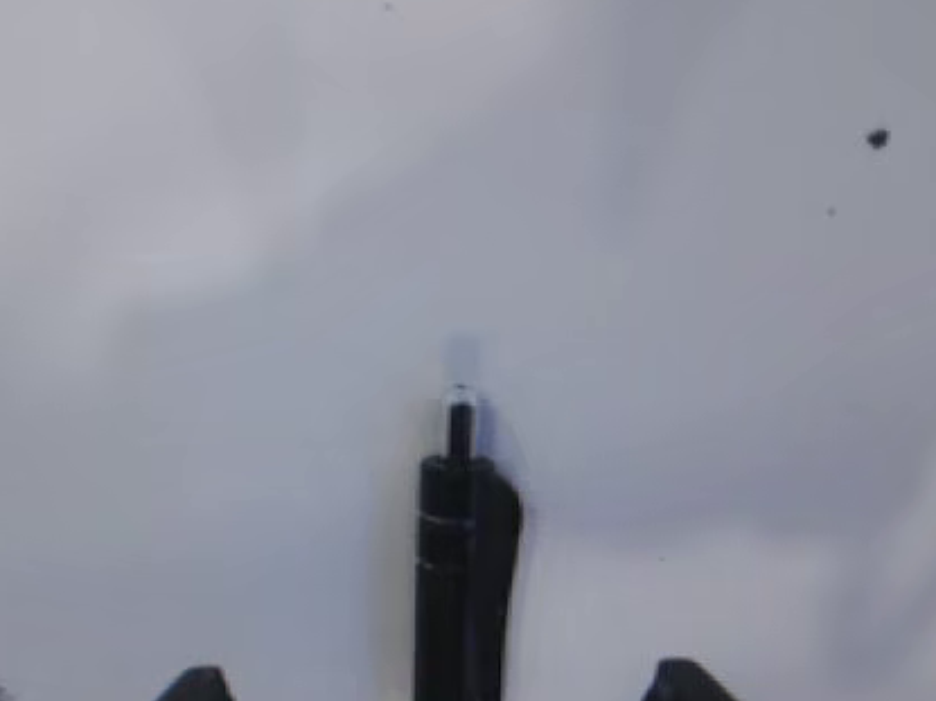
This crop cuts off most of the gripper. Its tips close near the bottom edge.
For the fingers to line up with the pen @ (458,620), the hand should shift 0.2 inches to the right.
